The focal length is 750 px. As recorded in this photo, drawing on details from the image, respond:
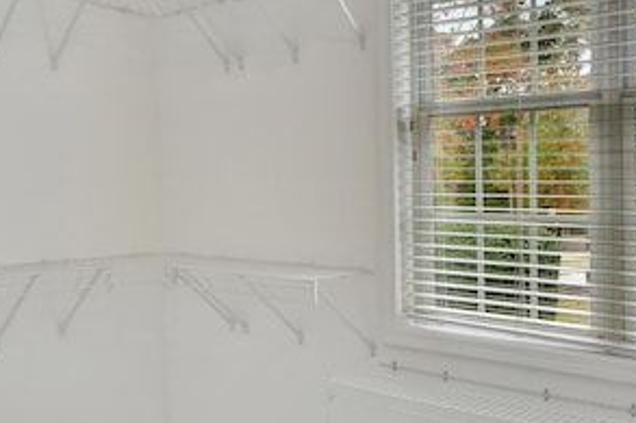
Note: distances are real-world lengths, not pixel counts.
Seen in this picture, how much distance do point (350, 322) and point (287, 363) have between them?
357mm

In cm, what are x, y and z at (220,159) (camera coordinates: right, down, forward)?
(-37, -21, 299)

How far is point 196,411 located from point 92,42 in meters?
1.52

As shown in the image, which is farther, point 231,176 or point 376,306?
point 231,176

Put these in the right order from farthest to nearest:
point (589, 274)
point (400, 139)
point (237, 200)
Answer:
point (237, 200), point (400, 139), point (589, 274)

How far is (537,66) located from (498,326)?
78 centimetres

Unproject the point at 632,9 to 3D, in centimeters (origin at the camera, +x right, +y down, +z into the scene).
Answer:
(83, -53, 187)

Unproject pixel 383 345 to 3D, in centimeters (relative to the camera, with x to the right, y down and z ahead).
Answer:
(22, 43, 247)

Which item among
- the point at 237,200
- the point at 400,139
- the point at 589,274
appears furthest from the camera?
the point at 237,200

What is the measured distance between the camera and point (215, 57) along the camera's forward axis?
2.99 m

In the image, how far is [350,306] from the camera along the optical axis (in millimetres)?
2557

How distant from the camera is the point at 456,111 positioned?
228 cm

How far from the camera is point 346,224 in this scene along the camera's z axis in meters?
2.56

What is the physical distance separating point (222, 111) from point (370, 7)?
0.81m

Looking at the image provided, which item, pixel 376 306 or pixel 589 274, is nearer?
pixel 589 274

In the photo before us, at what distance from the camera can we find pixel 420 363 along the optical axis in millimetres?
2376

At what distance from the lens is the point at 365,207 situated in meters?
2.50

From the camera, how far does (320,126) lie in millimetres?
2614

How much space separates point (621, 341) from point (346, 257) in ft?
3.12

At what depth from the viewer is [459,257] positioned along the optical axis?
2.34m

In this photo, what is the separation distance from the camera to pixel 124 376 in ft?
10.4

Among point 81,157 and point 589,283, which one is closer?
point 589,283

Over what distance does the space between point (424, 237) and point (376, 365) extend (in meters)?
0.45
